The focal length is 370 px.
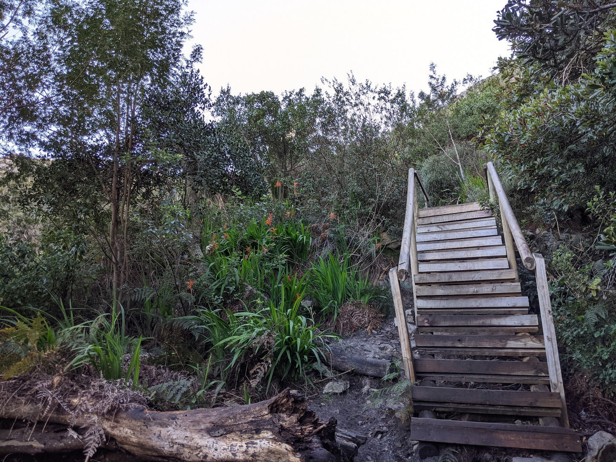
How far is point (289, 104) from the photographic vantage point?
378 inches

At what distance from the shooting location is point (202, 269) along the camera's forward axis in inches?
193

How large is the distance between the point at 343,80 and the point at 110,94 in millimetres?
4922

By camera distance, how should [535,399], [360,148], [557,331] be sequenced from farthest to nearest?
[360,148] → [557,331] → [535,399]

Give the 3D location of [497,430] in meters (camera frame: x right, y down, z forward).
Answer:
(1.54, 1.62, 2.96)

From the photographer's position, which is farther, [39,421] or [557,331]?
[557,331]

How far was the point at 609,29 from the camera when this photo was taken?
303 centimetres

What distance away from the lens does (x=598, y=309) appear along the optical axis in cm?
343

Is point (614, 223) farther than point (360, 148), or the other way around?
point (360, 148)

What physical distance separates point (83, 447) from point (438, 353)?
343 centimetres

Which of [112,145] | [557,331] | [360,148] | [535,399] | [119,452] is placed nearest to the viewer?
[119,452]

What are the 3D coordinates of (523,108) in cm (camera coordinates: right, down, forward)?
(242, -138, 411)

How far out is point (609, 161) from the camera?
4.01 metres

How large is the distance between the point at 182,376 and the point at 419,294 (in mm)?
2966

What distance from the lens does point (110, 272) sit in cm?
480

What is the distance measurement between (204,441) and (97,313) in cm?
281

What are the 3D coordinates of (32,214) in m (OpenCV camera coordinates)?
(-3.60, -0.21, 4.77)

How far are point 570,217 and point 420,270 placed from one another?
219 centimetres

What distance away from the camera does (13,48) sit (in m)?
3.78

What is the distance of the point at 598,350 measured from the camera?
329 cm

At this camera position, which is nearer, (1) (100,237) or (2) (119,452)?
(2) (119,452)

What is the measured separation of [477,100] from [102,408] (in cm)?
1100

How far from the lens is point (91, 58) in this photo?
13.5ft
